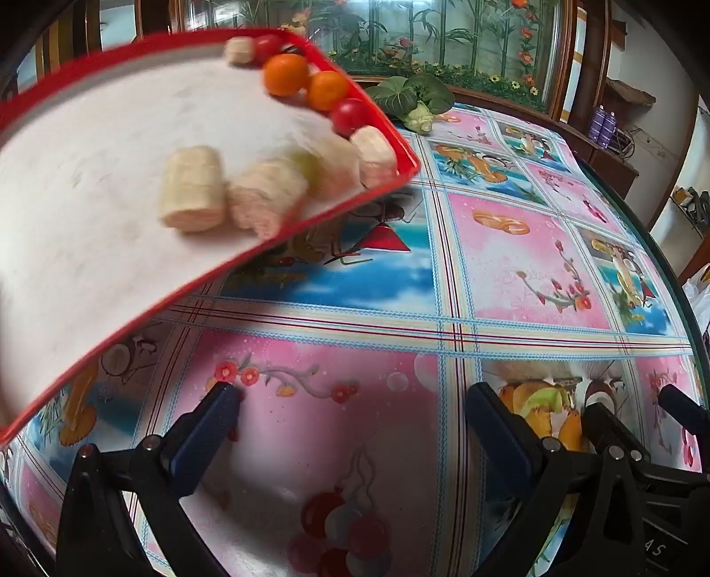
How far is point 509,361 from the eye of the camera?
11.9 centimetres

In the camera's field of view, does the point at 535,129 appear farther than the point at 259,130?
Yes

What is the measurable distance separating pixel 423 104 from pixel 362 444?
0.395m

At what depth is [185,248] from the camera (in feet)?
0.322

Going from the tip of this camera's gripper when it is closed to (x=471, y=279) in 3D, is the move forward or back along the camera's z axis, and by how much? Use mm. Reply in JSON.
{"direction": "forward", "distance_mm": 21}

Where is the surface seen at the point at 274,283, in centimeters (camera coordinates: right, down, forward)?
(-4.3, -1.3, 14.9)

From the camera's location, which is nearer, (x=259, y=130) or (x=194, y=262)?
(x=194, y=262)

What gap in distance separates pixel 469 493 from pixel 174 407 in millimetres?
137

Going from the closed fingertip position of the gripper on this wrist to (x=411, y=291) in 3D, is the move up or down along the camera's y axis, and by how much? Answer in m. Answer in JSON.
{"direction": "up", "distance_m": 0.043}

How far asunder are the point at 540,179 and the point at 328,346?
33.4cm

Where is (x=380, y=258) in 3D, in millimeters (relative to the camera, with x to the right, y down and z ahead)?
(17, -28, 160)

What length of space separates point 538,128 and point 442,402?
55.9cm

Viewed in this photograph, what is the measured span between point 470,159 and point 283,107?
0.733ft

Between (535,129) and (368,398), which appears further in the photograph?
(535,129)

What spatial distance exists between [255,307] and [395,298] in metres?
0.074

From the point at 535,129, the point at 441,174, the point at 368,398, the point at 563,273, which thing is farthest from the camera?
the point at 535,129

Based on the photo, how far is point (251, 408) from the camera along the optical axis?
0.107 meters

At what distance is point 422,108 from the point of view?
28.2 cm

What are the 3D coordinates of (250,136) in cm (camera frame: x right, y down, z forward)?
(-5.9, -9.9, 12.9)

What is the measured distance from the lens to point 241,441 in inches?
3.85

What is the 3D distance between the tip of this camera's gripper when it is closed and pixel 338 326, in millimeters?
25

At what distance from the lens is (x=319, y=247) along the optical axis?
166mm

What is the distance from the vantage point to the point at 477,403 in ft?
0.313

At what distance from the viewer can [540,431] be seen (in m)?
0.096

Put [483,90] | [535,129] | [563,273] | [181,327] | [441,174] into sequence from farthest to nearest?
[483,90], [535,129], [441,174], [563,273], [181,327]

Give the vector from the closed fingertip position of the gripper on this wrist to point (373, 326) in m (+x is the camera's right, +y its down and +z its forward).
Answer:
(0.011, -0.025, 0.002)

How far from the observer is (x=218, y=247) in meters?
0.103
